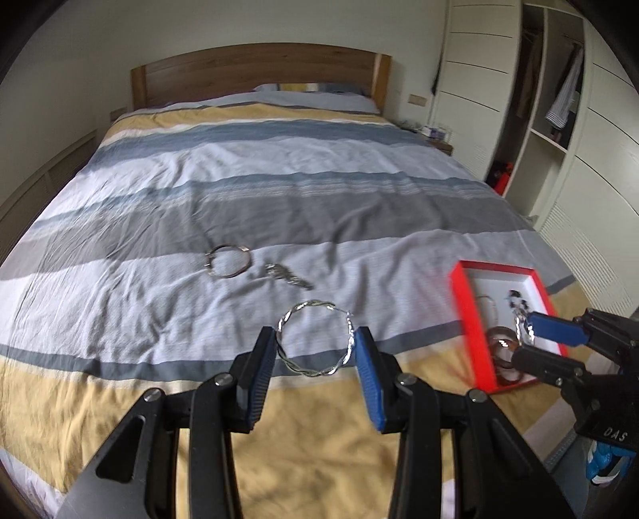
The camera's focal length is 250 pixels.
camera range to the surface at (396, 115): 162.7 cm.
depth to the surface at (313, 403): 21.8 cm.
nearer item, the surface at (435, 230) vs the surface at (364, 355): The surface at (364, 355).
